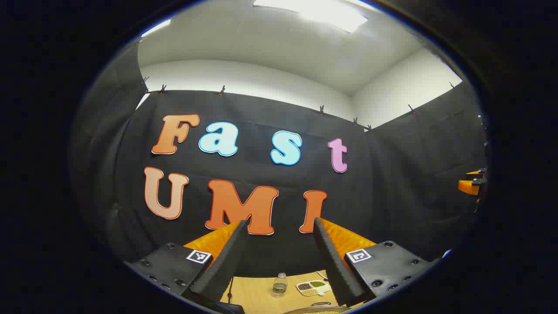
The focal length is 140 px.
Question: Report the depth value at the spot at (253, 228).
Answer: Approximately 0.555 metres.

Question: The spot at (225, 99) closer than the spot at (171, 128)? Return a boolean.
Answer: False

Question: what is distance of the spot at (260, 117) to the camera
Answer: Approximately 0.693 metres.

